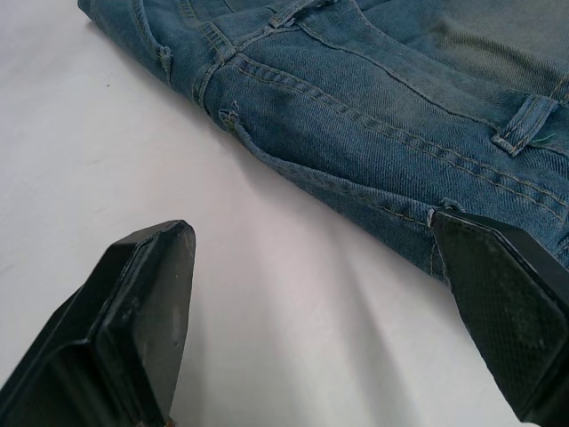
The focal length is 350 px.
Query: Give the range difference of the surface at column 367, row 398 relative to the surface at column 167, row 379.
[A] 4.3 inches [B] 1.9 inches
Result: B
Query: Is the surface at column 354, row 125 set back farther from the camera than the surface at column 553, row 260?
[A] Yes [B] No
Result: A
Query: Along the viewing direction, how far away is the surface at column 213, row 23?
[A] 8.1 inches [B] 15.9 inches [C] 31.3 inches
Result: A
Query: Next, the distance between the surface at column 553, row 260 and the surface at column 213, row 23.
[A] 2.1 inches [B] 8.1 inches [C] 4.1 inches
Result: B
